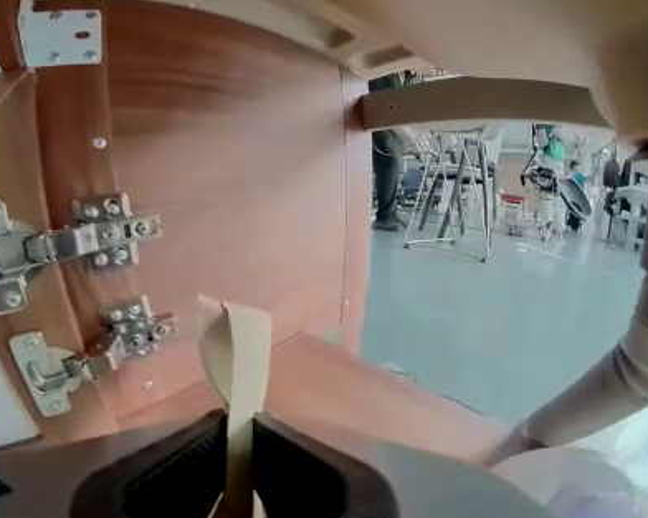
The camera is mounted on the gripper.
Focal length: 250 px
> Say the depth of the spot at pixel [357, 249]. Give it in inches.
14.3 inches.
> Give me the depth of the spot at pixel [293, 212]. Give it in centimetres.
25.6 centimetres.
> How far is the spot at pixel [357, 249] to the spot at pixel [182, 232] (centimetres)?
24.9 centimetres.
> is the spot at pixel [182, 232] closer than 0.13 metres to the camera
No.
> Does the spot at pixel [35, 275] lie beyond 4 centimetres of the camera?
Yes.
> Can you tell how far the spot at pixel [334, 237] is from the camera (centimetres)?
31.7 centimetres.
